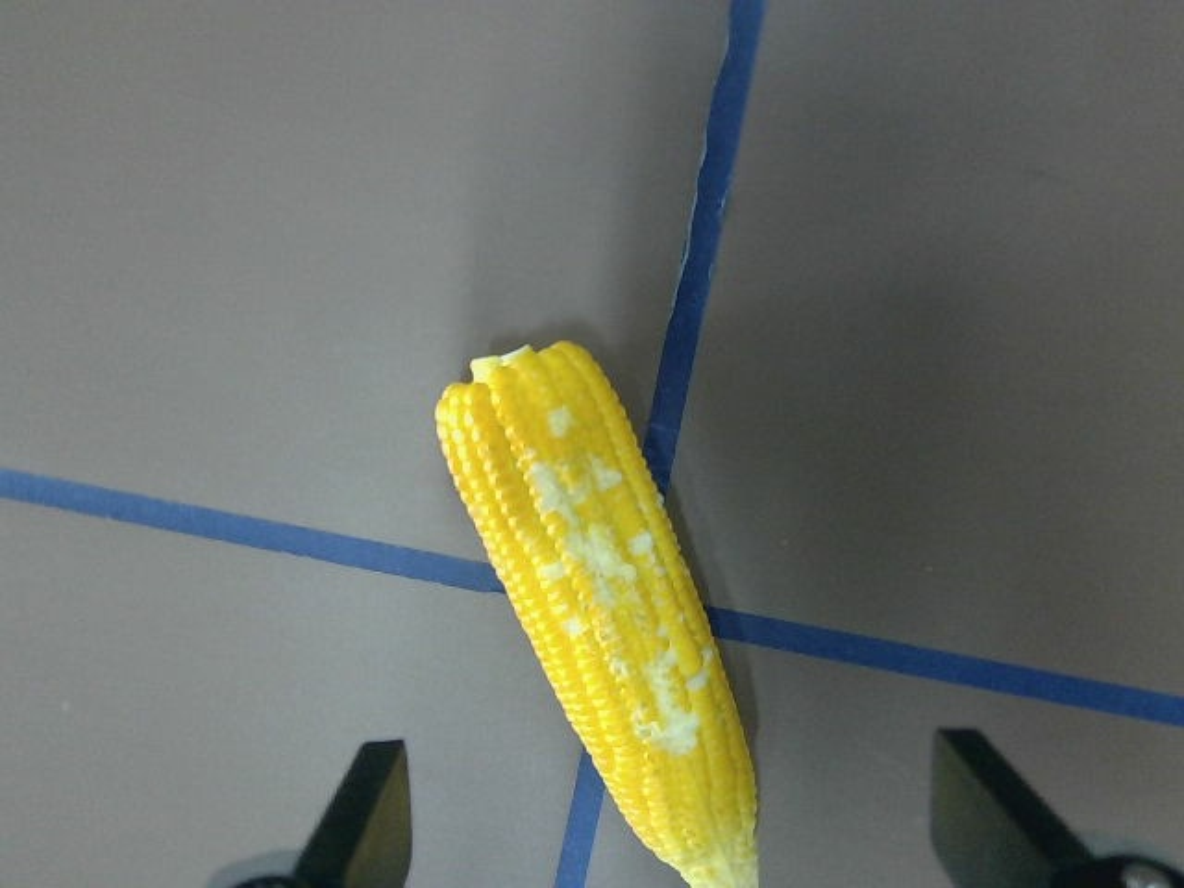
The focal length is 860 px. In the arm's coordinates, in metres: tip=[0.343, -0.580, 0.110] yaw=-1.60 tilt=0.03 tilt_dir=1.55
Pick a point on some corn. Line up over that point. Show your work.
Corn: pixel (592, 629)
Spot straight below the gripper: (652, 633)
Gap right in the image ≈ -0.016 m
Gap up in the image ≈ 0.003 m
Image right, in the arm's axes = (cos(yaw), sin(yaw)) = (cos(-1.60), sin(-1.60)) = (-0.029, -1.000)
Image up, in the arm's axes = (-sin(yaw), cos(yaw)) = (1.000, -0.029)
Move = gap right · image right + gap up · image up = -0.016 · (-0.029, -1.000) + 0.003 · (1.000, -0.029) = (0.003, 0.016) m
Target = tip + move = (0.343, -0.580) + (0.003, 0.016) = (0.346, -0.564) m
Length of the move = √(0.003² + 0.016²) = 0.016 m
Lined up already (within 0.02 m)? 0.016 < 0.02, so yes
